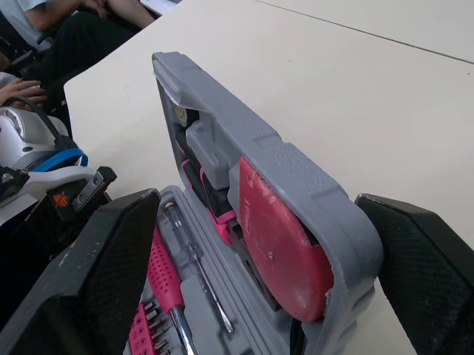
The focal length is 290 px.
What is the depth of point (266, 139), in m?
0.097
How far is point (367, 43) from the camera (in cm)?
32.7
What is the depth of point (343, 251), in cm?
7.0
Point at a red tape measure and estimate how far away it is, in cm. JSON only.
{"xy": [285, 244], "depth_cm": 8.5}
